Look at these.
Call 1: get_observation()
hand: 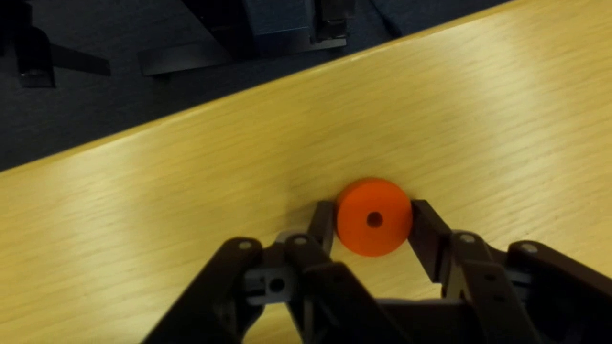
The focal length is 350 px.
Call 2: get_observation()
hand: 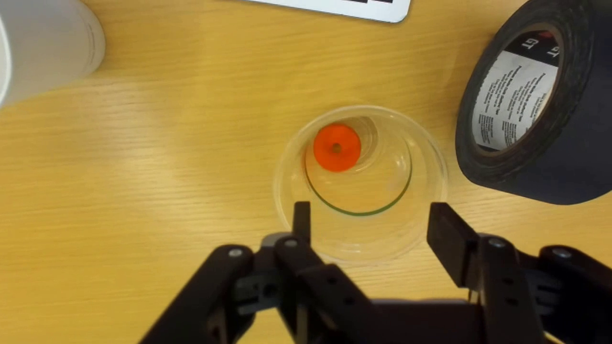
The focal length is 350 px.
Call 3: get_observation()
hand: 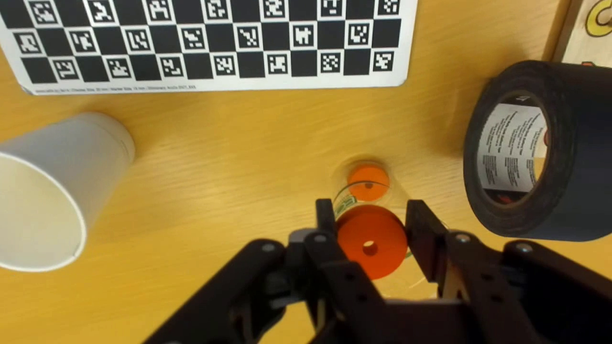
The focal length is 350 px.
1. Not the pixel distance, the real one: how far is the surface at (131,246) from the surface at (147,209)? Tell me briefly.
Best guess: 2.1 in.
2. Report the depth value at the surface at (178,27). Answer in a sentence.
I'd estimate 9.9 in.
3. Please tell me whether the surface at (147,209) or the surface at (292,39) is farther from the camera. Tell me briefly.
Probably the surface at (147,209).
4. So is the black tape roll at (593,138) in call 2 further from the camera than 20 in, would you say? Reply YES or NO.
NO
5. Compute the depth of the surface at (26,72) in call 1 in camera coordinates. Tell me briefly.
About 10.2 in from the camera.
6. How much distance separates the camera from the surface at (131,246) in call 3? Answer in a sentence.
I'd estimate 14.2 in.
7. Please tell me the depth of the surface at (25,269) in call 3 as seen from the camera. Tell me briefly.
Roughly 8.9 in.
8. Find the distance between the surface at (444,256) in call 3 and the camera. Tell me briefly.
Roughly 4.8 in.
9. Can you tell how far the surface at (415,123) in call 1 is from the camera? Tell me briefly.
Roughly 6.4 in from the viewpoint.
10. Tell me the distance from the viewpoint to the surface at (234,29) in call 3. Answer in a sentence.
It's about 9.9 in away.
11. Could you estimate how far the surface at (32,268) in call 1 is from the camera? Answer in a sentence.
I'd say 6.4 in.
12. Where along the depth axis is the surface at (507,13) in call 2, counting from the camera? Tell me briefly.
Depth: 10.1 in.
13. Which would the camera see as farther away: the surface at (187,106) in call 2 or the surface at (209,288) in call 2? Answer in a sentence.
The more distant is the surface at (187,106) in call 2.
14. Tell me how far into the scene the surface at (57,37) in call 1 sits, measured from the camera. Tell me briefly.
41.1 in from the camera.
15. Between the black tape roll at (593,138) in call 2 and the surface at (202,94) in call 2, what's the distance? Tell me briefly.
approx 10.0 in
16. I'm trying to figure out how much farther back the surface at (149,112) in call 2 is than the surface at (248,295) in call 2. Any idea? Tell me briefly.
Around 6.9 in deeper.
